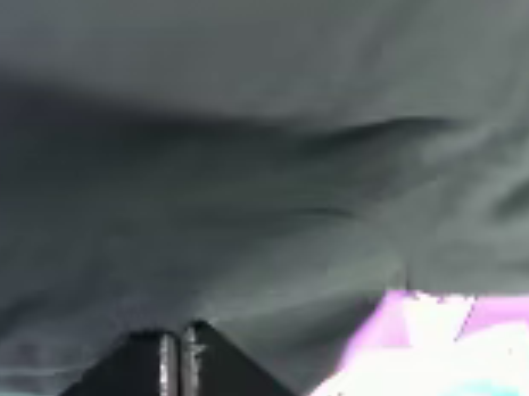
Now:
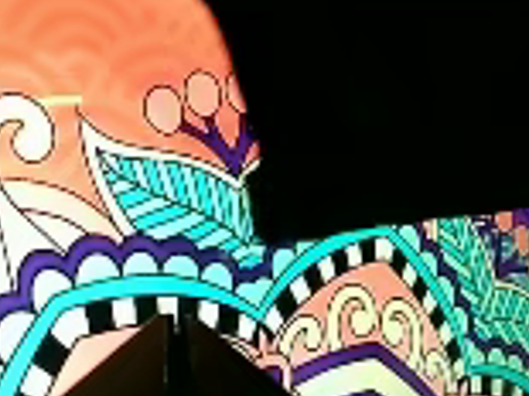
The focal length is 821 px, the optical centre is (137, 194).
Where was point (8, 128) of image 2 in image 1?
out of view
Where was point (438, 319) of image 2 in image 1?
out of view
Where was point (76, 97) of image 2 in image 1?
out of view
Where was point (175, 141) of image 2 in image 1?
out of view
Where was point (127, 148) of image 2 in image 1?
out of view
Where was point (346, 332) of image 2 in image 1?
out of view
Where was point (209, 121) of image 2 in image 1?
out of view
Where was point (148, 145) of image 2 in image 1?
out of view
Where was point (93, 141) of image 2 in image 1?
out of view
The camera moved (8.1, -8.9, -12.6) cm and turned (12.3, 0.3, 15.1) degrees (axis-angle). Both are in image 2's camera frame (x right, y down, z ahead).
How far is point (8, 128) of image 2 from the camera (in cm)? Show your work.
Match in image 1: out of view, so can't triangulate
Estimated depth ≈ 45.3 cm
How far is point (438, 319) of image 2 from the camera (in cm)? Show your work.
Match in image 1: out of view, so can't triangulate
Estimated depth ≈ 65.9 cm
